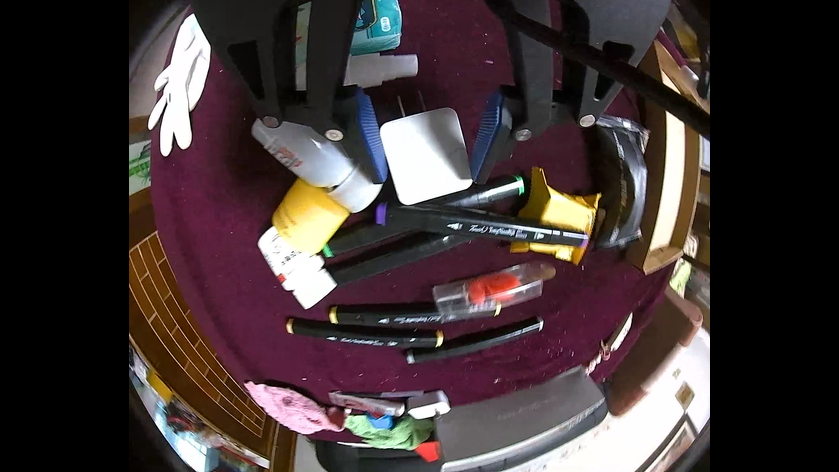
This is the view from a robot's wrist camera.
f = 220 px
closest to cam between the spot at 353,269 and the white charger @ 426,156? the white charger @ 426,156
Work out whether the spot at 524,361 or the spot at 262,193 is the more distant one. the spot at 524,361
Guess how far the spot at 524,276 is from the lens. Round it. about 17 centimeters
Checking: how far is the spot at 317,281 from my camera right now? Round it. about 13 centimeters
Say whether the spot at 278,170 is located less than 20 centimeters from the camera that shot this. yes
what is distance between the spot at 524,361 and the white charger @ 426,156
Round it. about 29 centimeters
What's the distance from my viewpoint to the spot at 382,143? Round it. about 11 centimeters
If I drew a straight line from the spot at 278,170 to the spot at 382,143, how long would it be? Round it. about 8 centimeters
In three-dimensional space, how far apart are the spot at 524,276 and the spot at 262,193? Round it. about 22 centimeters
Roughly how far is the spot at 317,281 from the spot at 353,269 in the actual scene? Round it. about 3 centimeters
